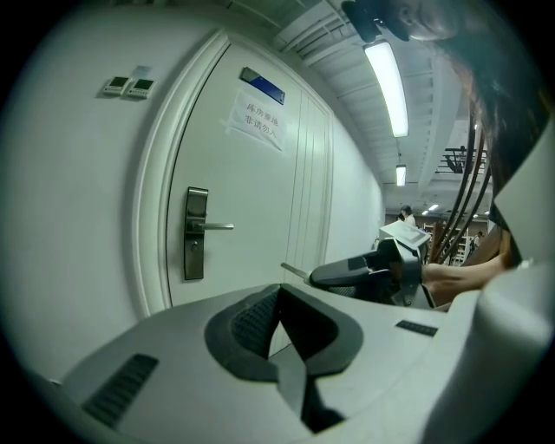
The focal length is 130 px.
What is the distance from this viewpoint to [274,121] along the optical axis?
1.915 feet

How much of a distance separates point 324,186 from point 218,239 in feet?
2.674

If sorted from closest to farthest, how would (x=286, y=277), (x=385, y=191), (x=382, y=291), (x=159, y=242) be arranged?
(x=382, y=291)
(x=159, y=242)
(x=286, y=277)
(x=385, y=191)

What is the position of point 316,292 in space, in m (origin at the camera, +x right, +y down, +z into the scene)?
(0.027, 0.052, 0.087)

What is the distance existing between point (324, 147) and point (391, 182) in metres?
3.897

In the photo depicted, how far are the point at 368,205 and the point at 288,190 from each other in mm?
2036

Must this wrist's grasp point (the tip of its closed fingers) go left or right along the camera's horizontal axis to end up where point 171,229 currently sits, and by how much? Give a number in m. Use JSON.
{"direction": "left", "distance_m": 0.359}

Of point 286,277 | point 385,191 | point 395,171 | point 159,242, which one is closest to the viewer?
point 159,242

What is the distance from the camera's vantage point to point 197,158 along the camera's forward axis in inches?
15.32

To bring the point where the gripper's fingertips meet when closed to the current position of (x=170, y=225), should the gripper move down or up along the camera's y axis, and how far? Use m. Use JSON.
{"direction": "up", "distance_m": 0.040}

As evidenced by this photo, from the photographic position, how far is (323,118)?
0.896 meters

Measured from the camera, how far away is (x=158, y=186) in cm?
31.4

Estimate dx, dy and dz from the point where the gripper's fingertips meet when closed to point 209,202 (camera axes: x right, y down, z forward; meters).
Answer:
(-0.257, -0.121, 0.327)

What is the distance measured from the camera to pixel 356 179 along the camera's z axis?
149.2cm

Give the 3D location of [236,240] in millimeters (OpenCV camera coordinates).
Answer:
(-173, 80, 518)

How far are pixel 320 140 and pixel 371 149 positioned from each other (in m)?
2.085

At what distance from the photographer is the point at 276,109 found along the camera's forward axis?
0.580 metres

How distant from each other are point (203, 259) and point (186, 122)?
19.72 inches

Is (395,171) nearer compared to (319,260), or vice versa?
(319,260)

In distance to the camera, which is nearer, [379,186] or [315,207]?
[315,207]

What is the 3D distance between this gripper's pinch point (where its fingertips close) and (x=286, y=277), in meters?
0.691

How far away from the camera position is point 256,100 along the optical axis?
49.8 cm

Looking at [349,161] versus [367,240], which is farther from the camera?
[367,240]

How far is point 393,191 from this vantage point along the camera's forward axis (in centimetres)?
334.3

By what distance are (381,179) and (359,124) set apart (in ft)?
8.085

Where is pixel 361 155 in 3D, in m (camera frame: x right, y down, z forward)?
(1.242, -0.987, 1.658)

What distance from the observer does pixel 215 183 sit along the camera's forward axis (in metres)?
0.444
